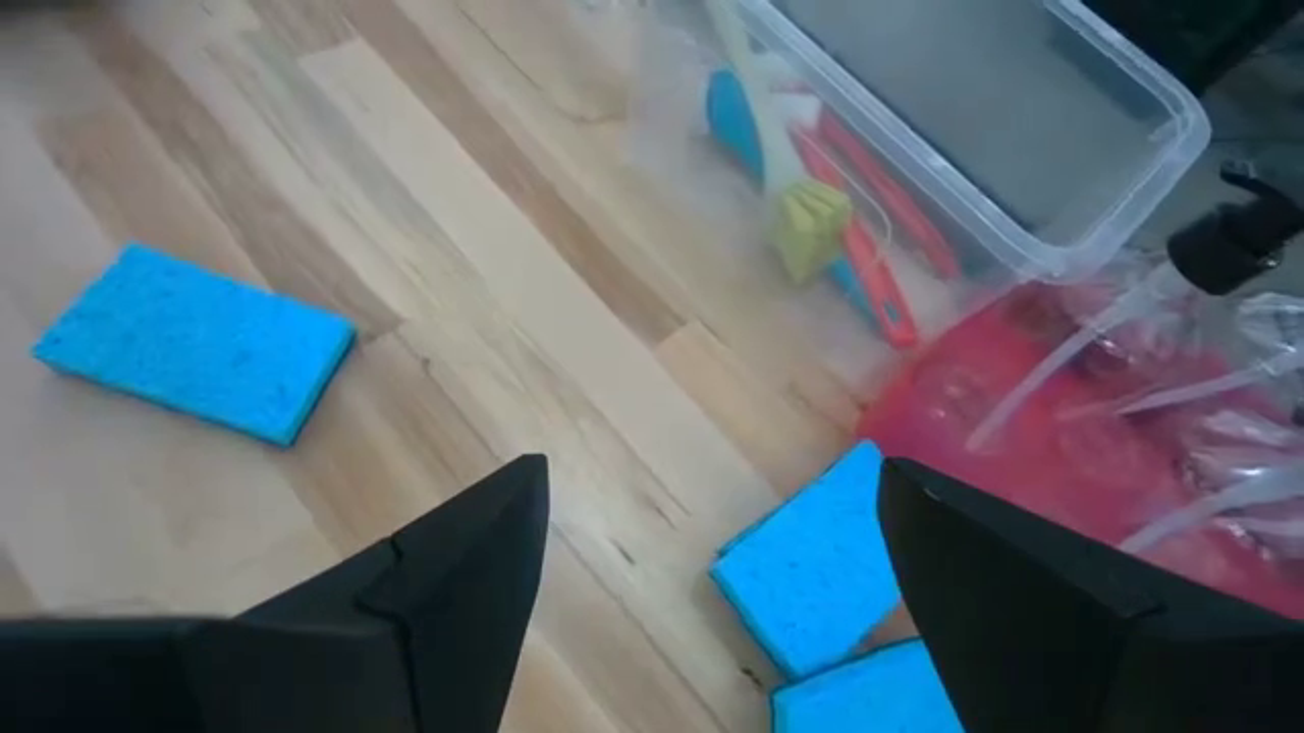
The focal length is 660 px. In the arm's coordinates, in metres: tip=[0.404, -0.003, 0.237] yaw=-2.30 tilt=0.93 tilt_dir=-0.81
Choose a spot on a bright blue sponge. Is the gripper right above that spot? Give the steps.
Bright blue sponge: pixel (206, 345)
Spot straight below the gripper: (624, 668)
Gap right in the picture: about -0.191 m
Gap up in the picture: about 0.121 m
Picture right, in the arm's axes = (cos(yaw), sin(yaw)) = (cos(-2.30), sin(-2.30)) = (-0.666, -0.746)
Picture up, in the arm's axes = (-sin(yaw), cos(yaw)) = (0.746, -0.666)
Move = gap right * picture right + gap up * picture up = -0.191 * (-0.666, -0.746) + 0.121 * (0.746, -0.666) = (0.217, 0.062) m
New position = tip + move = (0.404, -0.003) + (0.217, 0.062) = (0.621, 0.059) m
Distance to move = sqrt(0.217^2 + 0.062^2) = 0.226 m
Lined up (within 0.02 m)? 0.226 >= 0.02, so no
